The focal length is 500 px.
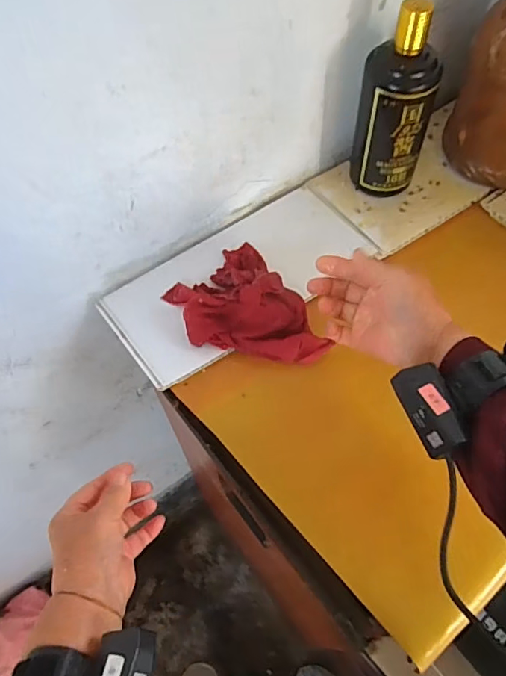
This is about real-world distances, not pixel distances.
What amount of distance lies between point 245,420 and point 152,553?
938 mm

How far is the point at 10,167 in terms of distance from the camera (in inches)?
16.89

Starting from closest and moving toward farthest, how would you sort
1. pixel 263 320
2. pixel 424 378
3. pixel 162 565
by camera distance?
pixel 424 378, pixel 263 320, pixel 162 565

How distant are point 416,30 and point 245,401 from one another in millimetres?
393

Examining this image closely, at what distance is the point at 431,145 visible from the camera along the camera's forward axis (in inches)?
26.46

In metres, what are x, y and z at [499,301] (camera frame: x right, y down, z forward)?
(0.282, -0.039, 0.564)

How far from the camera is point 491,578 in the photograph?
42.2 centimetres

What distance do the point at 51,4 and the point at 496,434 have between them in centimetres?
42.7

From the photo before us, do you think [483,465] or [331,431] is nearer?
[483,465]

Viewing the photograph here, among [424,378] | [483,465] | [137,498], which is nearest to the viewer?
[483,465]

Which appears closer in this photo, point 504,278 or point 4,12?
point 4,12

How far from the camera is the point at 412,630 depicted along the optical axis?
0.40 meters

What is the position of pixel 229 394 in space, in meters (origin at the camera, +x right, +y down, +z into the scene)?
(-0.024, 0.061, 0.517)

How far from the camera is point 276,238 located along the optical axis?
2.083 feet

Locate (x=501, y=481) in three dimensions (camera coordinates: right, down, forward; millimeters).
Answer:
(174, 101, 331)

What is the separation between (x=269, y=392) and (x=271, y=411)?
2.2 centimetres

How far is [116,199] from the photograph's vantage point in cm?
50.9

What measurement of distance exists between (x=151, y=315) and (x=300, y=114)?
0.28m

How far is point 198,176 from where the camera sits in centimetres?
55.6

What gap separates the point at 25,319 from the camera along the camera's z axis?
53.7 cm

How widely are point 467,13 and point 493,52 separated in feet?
0.51

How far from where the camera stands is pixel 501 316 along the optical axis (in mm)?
554

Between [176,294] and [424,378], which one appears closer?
[424,378]
